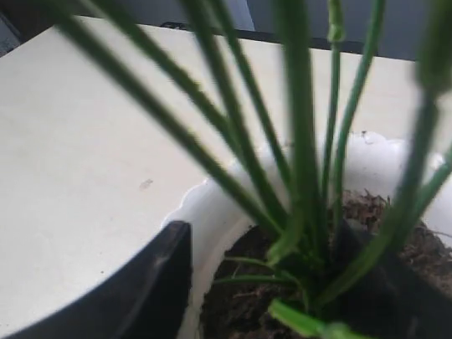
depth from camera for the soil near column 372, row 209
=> The camera is separated from the soil near column 372, row 209 by 162 mm.
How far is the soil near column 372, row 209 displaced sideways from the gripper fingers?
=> In the left-right direction, the soil near column 372, row 209 is displaced from the claw by 42 mm to the right.
